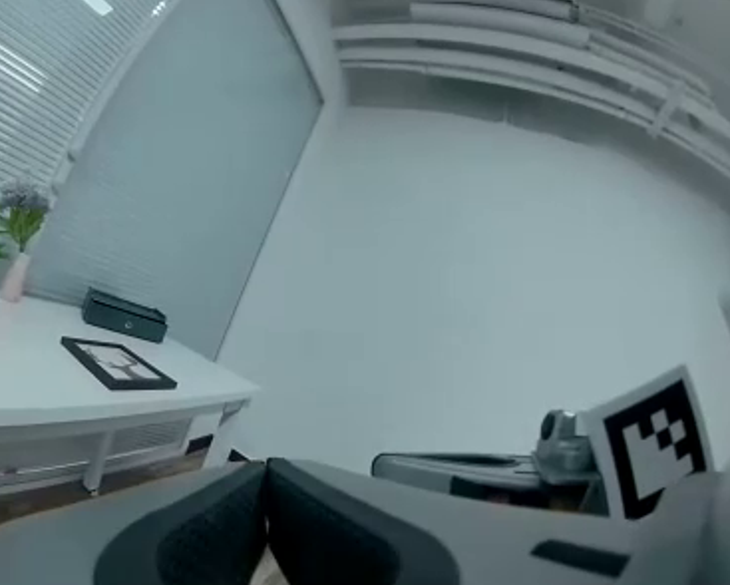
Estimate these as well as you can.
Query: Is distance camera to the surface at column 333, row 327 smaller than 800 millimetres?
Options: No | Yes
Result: No
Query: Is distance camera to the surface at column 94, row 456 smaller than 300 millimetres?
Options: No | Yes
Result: No
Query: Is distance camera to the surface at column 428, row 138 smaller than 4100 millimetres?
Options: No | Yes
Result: Yes
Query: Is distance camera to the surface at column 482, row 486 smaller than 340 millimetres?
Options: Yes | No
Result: Yes
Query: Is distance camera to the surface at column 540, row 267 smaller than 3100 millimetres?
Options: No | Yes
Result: Yes
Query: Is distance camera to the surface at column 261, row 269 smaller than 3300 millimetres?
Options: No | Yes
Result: Yes
